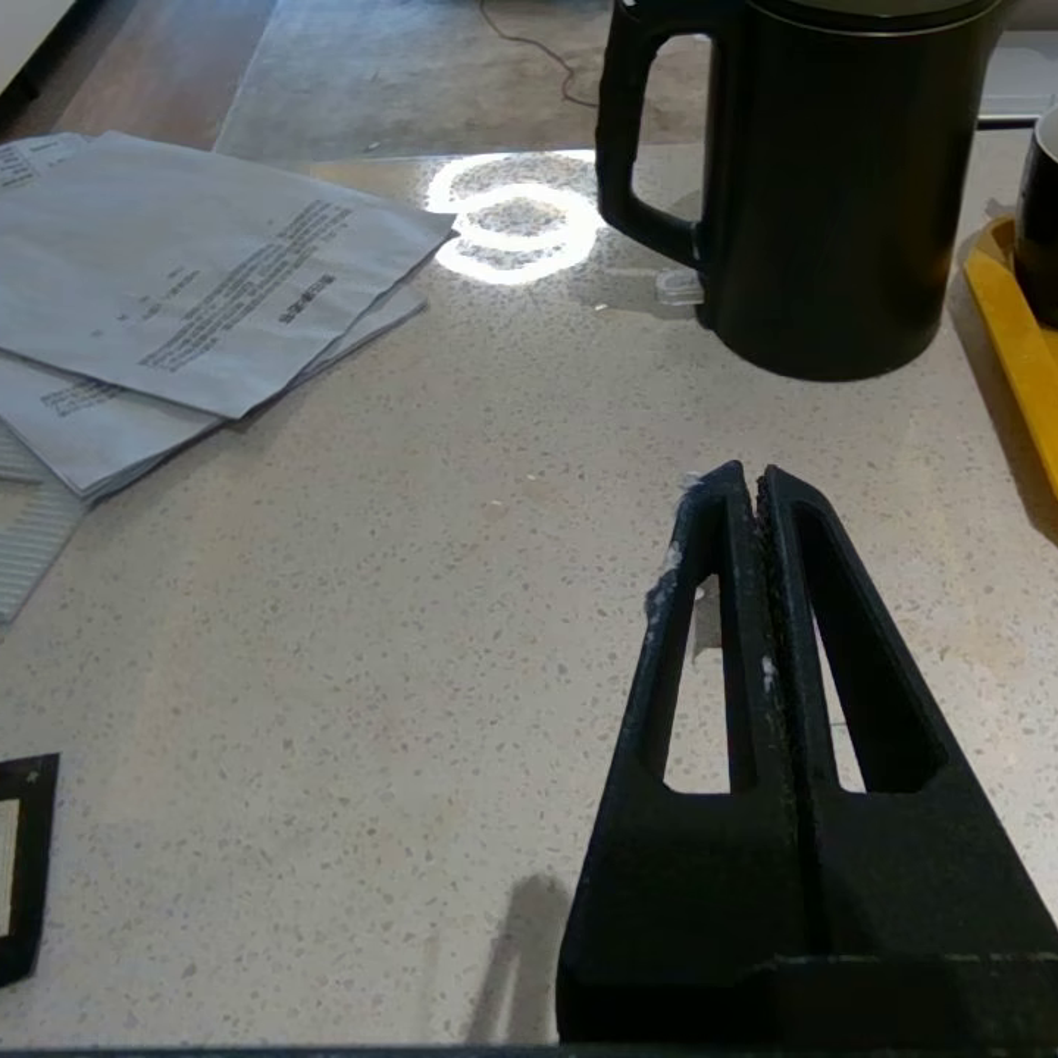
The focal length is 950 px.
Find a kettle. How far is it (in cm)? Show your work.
Location: (816, 244)
Opposite edges: (598, 190), (961, 190)
Apparent size = 961 - 598 = 363 px
True size: about 17.6 cm
Distance from the camera = focal length * true size / apparent size = 950 * 17.6 / 363 = 46.1 cm
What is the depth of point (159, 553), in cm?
44.3
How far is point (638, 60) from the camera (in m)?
0.423
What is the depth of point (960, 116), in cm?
41.9
